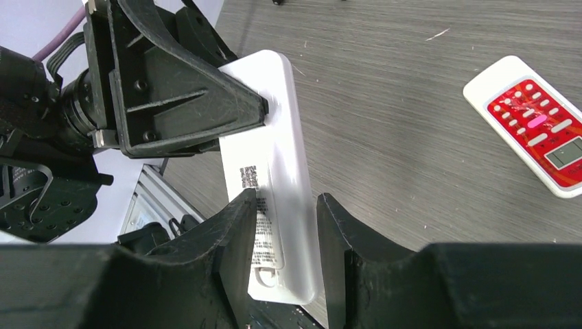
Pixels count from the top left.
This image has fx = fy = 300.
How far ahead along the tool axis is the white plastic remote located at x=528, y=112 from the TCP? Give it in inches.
about 4.7in
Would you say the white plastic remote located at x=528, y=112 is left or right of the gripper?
right
